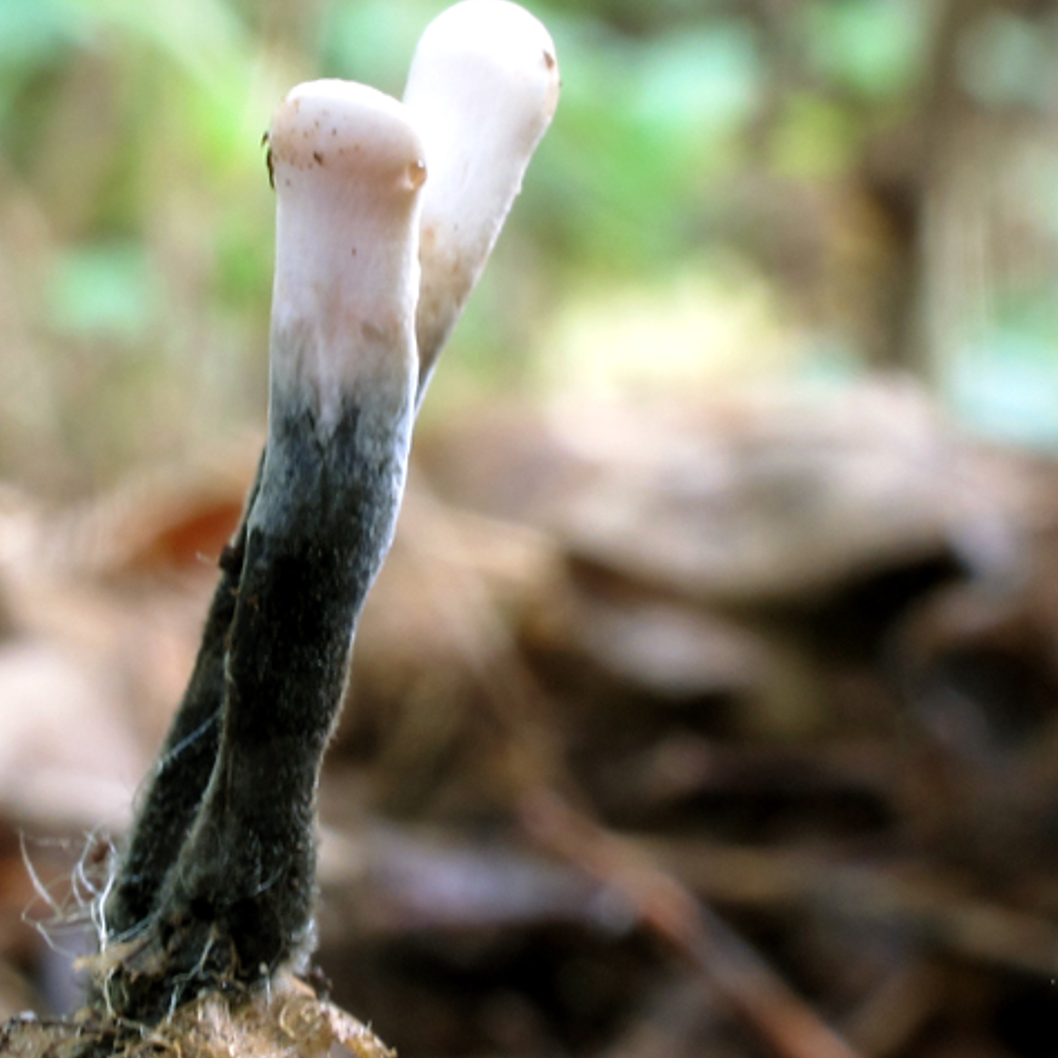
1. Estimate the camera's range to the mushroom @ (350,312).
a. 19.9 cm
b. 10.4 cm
b.
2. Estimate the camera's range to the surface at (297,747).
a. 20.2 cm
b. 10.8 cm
b.
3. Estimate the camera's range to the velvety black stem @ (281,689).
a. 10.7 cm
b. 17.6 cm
a.
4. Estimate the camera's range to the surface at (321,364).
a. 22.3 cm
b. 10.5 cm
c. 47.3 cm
b.
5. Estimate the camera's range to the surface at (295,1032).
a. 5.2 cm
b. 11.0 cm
b.
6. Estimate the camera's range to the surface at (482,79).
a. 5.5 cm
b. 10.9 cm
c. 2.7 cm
b.
